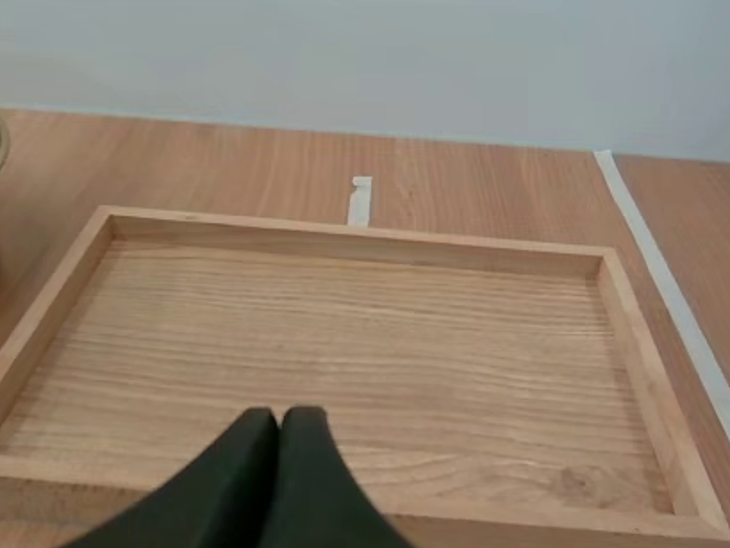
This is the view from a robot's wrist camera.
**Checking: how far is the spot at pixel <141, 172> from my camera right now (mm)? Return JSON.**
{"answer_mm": 423}

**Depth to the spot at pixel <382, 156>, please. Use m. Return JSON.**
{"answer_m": 0.456}

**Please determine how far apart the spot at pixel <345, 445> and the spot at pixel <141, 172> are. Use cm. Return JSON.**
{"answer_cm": 24.3}

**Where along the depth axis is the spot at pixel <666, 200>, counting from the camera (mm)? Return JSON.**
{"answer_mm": 429}

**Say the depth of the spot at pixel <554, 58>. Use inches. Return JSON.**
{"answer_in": 17.2}

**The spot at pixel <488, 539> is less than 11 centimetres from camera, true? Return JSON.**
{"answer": false}

